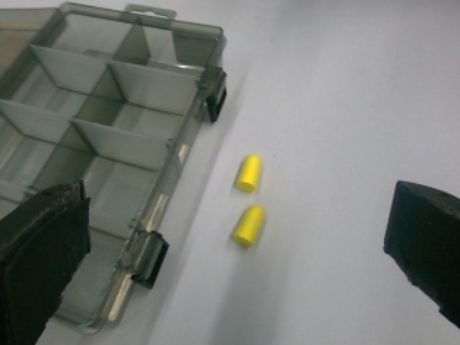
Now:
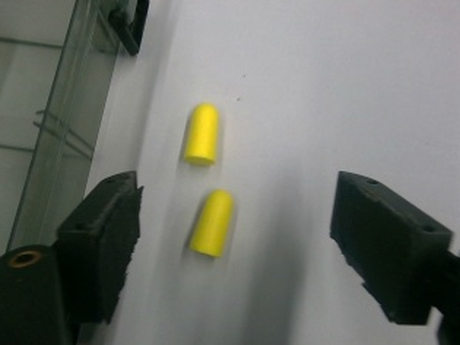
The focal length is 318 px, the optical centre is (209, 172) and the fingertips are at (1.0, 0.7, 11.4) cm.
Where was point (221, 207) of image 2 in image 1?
[256, 214]
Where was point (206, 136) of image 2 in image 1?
[252, 172]
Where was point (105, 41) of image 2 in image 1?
[201, 112]
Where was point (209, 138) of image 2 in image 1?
[254, 173]
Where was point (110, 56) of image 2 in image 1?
[199, 121]
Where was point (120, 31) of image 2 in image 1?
[210, 108]
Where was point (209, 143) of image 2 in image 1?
[254, 176]
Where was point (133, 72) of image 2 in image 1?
[211, 132]
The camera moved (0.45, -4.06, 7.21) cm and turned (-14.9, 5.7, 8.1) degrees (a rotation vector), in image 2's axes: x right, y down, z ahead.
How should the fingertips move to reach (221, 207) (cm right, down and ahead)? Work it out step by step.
Same point in image 1: (256, 214)
Lens distortion: small
Without the rotation = (256, 214) rotated by (14.9, -5.7, -8.1) degrees = (224, 126)
Shift in y = 126 − 207 = -81 px
Pixels from centre = 126 − 172 = -46 px
Depth = (focal length × move down − pixels from centre × move ahead) / shift = (318 × (-4.06) − (-46) × 7.21) / (-81) = (-1291.08 − (-331.66)) / (-81) = -959.42 / (-81) = 11.8 cm
Right of the camera = (x − centre x) × depth / focal length = (221 − 209) × 11.8 / 318 = 0.4 cm
Down from the camera = (y − centre y) × depth / focal length = (207 − 172) × 11.8 / 318 = 1.3 cm
From the fingertips = (right, down, depth) − fingertips = (0.4, 1.3, 11.8) − (1.0, 0.7, 11.4) = (-0.6, 0.6, 0.4) cm
Is that point where the fingertips would close? yes
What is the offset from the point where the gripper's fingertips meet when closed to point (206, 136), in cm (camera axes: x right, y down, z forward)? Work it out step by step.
Same point in image 1: (252, 172)
Lens distortion: small
Without the rotation = (252, 172) rotated by (14.9, -5.7, -8.1) degrees = (215, 84)
Shift in y = 84 − 136 = -52 px
Pixels from centre = 84 − 172 = -88 px
Depth = (focal length × move down − pixels from centre × move ahead) / shift = (318 × (-4.06) − (-88) × 7.21) / (-52) = (-1291.08 − (-634.48)) / (-52) = -656.6 / (-52) = 12.6 cm
Right of the camera = (x − centre x) × depth / focal length = (206 − 209) × 12.6 / 318 = -0.1 cm
Down from the camera = (y − centre y) × depth / focal length = (136 − 172) × 12.6 / 318 = -1.4 cm
From the fingertips = (right, down, depth) − fingertips = (-0.1, -1.4, 12.6) − (1.0, 0.7, 11.4) = (-1.1, -2.1, 1.2) cm
Is that point where the fingertips would close? no
